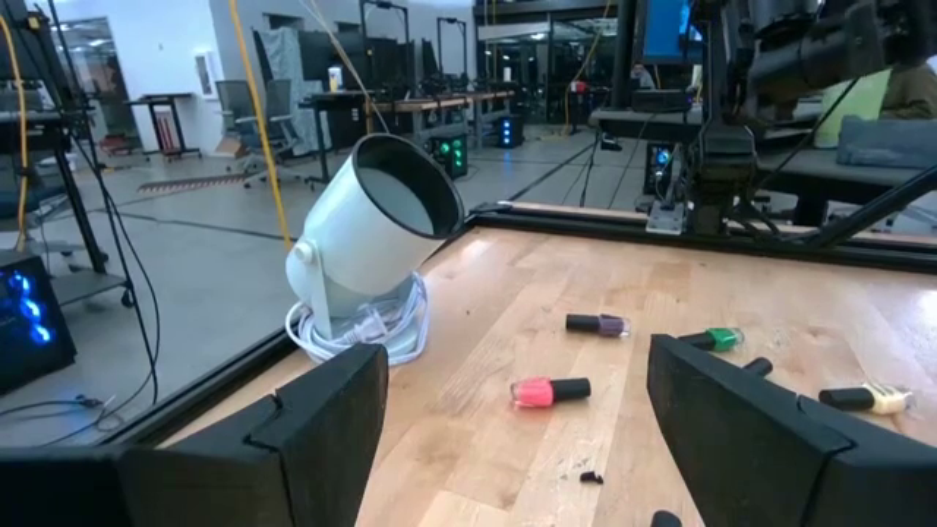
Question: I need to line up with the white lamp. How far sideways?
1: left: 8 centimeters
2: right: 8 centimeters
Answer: 1: left: 8 centimeters

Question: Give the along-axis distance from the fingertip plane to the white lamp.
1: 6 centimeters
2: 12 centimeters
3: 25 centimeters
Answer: 3: 25 centimeters

